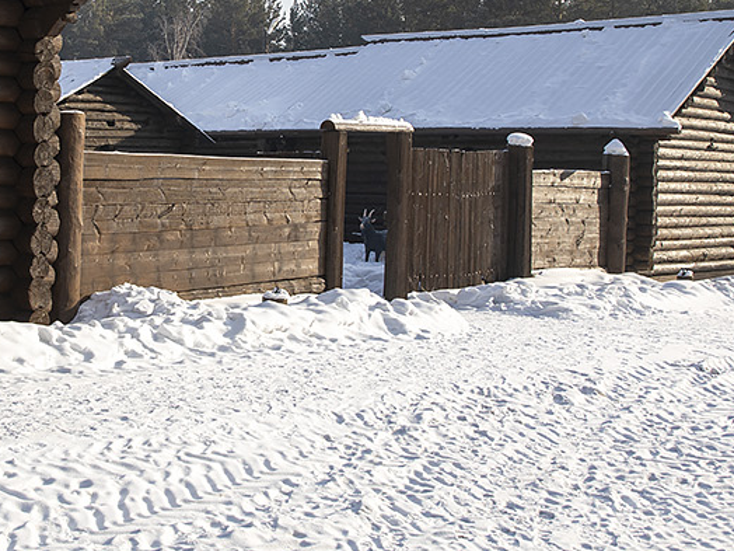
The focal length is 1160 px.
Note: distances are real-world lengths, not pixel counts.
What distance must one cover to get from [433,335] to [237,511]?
657cm

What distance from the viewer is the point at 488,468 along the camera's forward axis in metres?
7.10

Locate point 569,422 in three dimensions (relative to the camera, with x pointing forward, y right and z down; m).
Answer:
(8.55, 1.37, 1.00)

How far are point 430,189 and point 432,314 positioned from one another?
2.56 m

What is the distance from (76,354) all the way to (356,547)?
4.78m

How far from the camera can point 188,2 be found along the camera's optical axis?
73.2 meters

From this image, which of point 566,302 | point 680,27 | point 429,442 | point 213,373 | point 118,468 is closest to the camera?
point 118,468

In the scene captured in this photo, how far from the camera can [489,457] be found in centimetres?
736

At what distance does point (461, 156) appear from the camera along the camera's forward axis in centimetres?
1557

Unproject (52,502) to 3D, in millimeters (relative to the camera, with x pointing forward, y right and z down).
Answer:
(5706, -1551, 1120)

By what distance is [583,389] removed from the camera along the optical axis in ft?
32.2

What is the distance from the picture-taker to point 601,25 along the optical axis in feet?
89.4

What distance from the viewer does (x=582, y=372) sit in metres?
10.5

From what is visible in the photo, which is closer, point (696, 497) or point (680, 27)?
point (696, 497)

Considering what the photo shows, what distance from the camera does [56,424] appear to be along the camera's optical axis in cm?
720

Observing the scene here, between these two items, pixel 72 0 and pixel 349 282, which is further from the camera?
pixel 349 282

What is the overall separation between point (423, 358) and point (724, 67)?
15416mm

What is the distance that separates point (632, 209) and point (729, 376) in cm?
1058

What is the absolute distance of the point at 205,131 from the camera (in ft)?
83.5

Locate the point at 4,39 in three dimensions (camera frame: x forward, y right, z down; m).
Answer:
(9.88, -3.21, -2.08)

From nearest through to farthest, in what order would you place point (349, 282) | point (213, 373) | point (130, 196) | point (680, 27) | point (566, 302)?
point (213, 373)
point (130, 196)
point (566, 302)
point (349, 282)
point (680, 27)

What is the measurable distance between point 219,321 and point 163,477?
4893mm

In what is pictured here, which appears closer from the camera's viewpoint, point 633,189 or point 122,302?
point 122,302
